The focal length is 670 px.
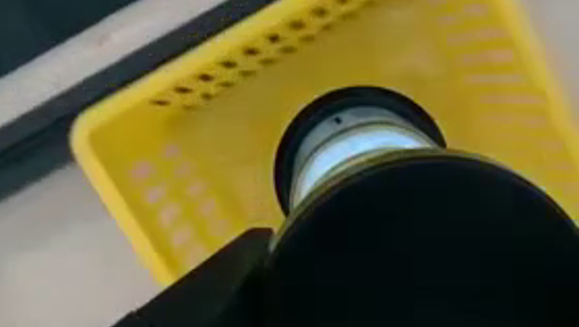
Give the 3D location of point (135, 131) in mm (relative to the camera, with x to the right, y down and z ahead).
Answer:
(-39, -8, 176)

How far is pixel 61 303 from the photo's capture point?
0.23 meters

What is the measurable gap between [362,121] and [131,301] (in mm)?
119

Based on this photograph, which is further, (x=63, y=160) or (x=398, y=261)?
(x=63, y=160)

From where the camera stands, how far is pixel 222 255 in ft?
0.32

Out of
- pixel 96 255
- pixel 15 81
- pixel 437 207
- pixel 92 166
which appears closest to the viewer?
pixel 437 207

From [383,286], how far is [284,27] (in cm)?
9.3

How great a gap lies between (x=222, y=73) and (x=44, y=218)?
0.09 meters

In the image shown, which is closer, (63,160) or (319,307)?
(319,307)

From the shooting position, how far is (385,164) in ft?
0.27

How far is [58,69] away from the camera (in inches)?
7.89

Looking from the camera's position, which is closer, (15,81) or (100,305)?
(15,81)

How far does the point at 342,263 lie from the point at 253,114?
0.13m

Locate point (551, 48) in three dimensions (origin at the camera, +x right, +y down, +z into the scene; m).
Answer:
(0.082, -0.036, 0.201)

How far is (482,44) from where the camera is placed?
0.573 ft

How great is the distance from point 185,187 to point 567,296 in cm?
13.2

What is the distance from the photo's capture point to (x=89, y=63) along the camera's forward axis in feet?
0.65

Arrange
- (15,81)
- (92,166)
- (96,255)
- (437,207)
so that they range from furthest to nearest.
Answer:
(96,255) > (15,81) > (92,166) > (437,207)

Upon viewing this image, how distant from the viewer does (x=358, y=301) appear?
8.4 cm

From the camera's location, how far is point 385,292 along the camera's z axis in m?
0.08

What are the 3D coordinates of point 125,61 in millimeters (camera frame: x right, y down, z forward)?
(-47, -30, 198)

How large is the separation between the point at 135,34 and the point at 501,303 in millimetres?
146

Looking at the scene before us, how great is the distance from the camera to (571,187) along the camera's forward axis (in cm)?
16.8
